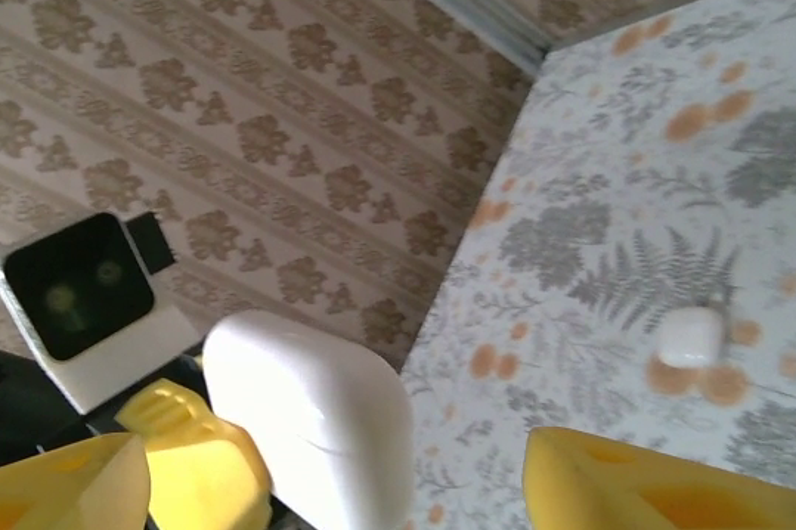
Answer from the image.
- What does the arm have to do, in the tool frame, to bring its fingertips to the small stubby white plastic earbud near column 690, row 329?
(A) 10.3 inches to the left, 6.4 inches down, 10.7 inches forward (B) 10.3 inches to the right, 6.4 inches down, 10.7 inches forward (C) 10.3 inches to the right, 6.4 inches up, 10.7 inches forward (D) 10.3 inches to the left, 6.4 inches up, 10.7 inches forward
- B
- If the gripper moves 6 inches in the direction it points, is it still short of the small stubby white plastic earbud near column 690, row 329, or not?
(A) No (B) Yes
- B
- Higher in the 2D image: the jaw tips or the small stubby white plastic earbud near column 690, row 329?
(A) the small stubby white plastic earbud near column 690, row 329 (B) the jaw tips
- A
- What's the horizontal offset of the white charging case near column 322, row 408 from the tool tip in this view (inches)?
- 0.1 inches to the left
